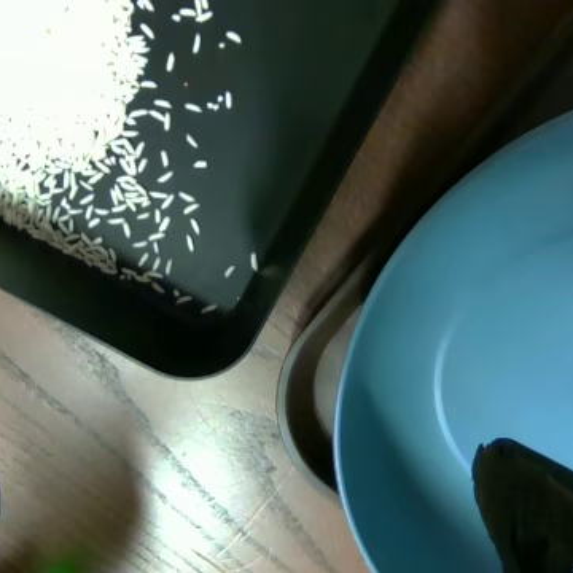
The off-center distance of the black tray @ (311, 70) from the gripper centerline is 1.1 in to the right.
In my own camera frame, to point at the black tray @ (311, 70) I have to go up.
Only counting the approach direction, the black tray @ (311, 70) is forward of the fingertip plane by 5.1 in.
